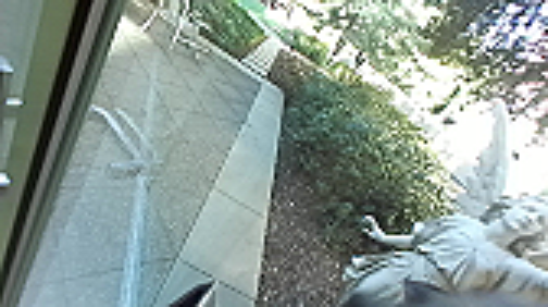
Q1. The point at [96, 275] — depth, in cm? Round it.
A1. about 113 cm

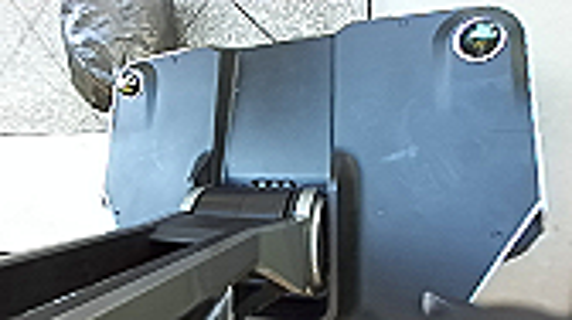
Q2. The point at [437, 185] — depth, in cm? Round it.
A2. about 37 cm

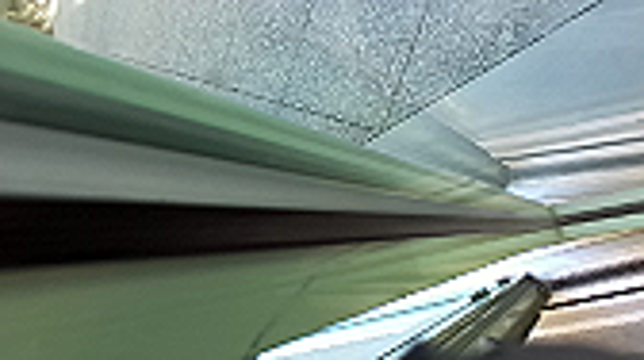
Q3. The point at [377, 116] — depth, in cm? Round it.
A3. about 108 cm

